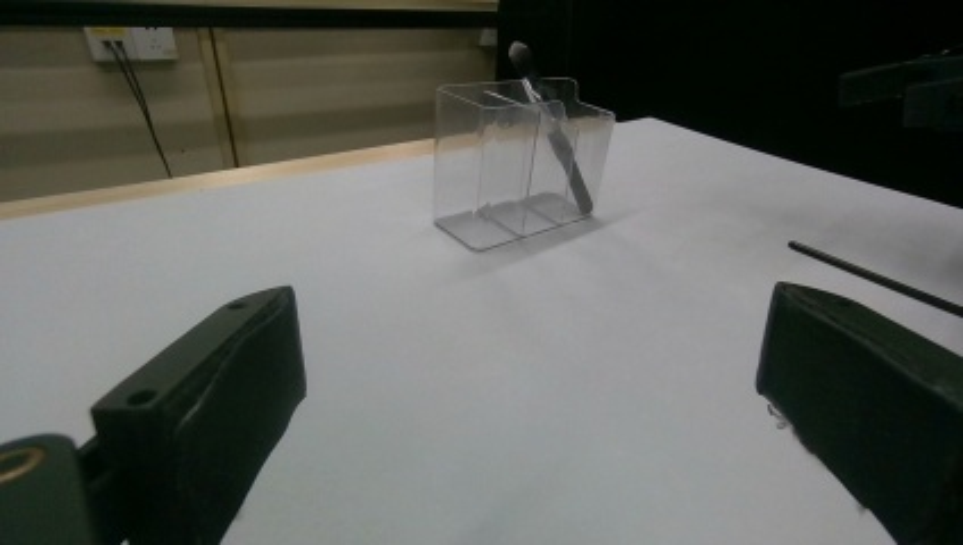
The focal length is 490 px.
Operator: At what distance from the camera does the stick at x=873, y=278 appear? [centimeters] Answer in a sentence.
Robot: The stick at x=873, y=278 has a depth from the camera of 36 cm.
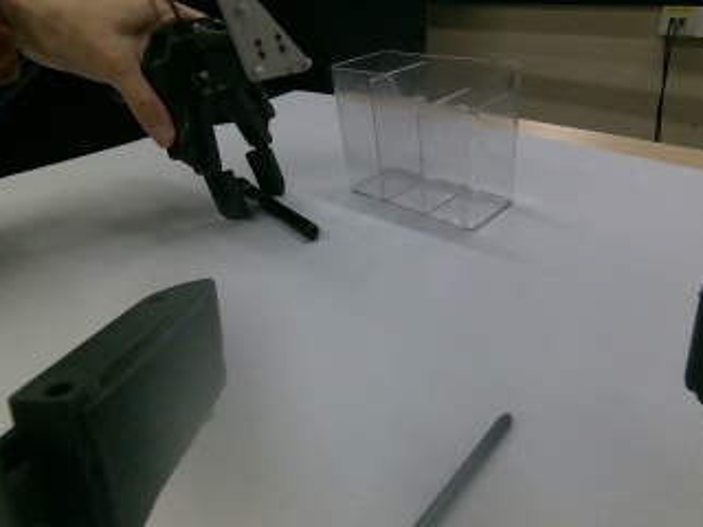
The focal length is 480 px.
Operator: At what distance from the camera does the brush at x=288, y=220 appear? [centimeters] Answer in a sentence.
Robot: The brush at x=288, y=220 has a depth from the camera of 35 cm.
